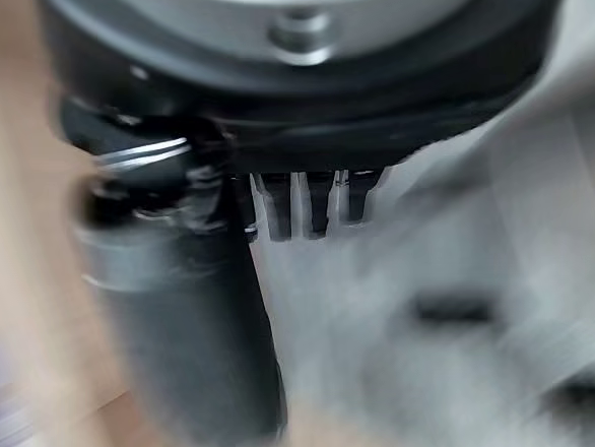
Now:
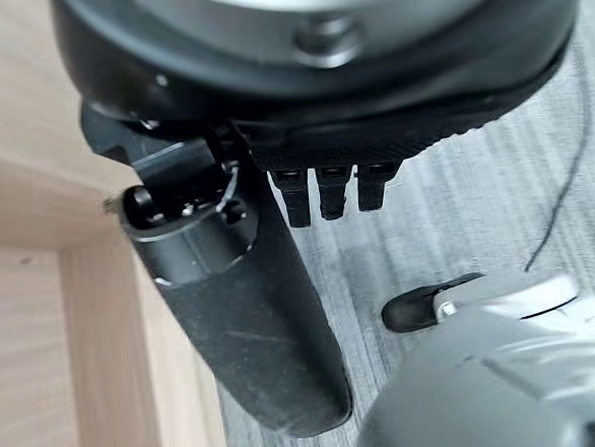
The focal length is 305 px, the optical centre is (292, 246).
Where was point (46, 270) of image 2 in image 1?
hidden
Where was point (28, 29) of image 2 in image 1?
out of view
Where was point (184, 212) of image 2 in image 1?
moved
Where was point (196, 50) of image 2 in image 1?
on the gripper
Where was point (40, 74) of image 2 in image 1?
out of view
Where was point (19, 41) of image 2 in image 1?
out of view
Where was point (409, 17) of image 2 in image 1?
on the gripper
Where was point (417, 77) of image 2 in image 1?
on the gripper
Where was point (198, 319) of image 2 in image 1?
on the gripper
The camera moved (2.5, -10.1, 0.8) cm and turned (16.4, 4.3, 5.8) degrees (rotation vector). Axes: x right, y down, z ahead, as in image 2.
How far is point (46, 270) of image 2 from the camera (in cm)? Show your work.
In image 1: hidden, so can't triangulate
Depth: about 64.4 cm
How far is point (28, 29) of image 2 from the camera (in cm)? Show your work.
In image 1: out of view, so can't triangulate
Depth: about 28.0 cm
